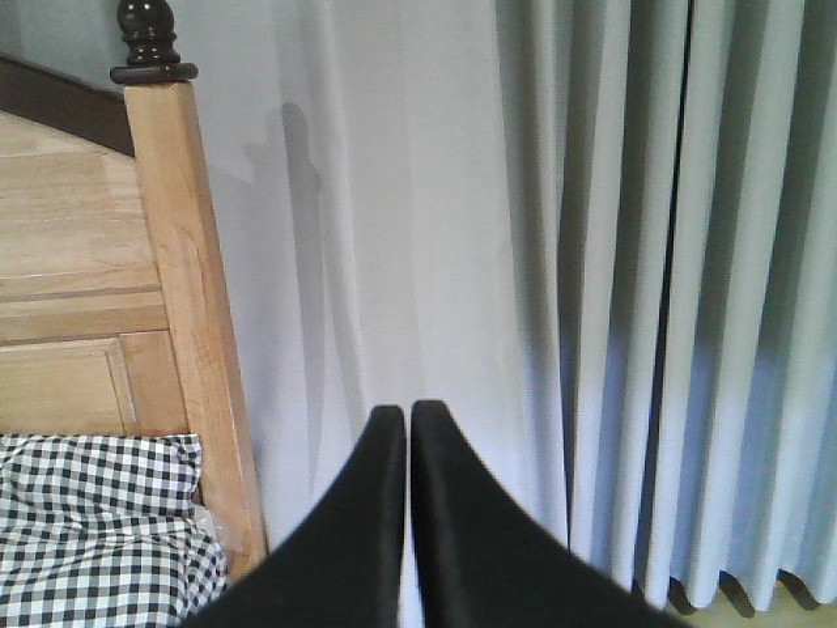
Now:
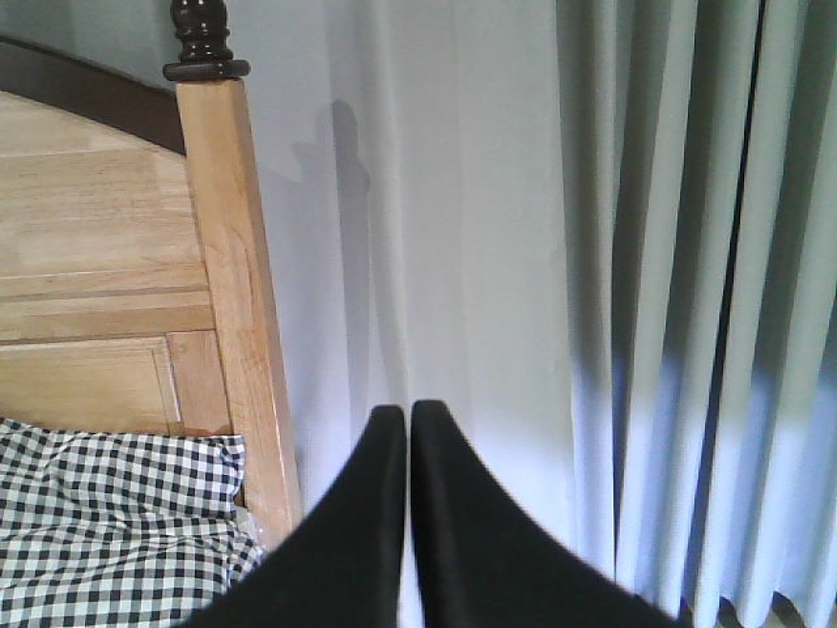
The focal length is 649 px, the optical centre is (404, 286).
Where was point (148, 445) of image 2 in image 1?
[103, 446]
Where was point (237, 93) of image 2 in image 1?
[185, 95]
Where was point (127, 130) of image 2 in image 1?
[75, 132]
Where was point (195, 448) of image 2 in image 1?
[151, 447]
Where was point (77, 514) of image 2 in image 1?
[32, 516]
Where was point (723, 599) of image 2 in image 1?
[673, 580]
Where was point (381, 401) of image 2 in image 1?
[337, 397]
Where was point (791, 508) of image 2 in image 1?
[733, 489]
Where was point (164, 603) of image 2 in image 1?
[120, 599]
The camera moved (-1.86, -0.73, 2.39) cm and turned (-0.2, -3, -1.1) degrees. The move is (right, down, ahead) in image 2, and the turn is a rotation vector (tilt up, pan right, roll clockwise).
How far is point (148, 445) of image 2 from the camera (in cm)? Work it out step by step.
Same point in image 1: (103, 446)
Lens distortion: small
Without the rotation = (103, 446) rotated by (0.2, 3, 1.1) degrees = (141, 435)
Shift in y = 435 - 445 = -10 px
Pixels from centre = 435 - 286 = 149 px
Depth = (focal length · move down - pixels from centre · move ahead) / shift = (649 · (-0.73) - 149 · 2.39) / (-10) = (-473.77 - 356.11) / (-10) = -829.88 / (-10) = 83.0 cm
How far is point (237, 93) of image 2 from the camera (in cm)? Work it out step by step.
Same point in image 1: (185, 95)
Lens distortion: small
Without the rotation = (185, 95) rotated by (0.2, 3, 1.1) degrees = (226, 92)
Shift in x = 226 - 237 = -11 px
Pixels from centre = 226 - 404 = -178 px
Depth = (focal length · move right - pixels from centre · move ahead) / shift = (649 · (-1.86) - (-178) · 2.39) / (-11) = (-1207.14 - (-425.42)) / (-11) = -781.72 / (-11) = 71.1 cm
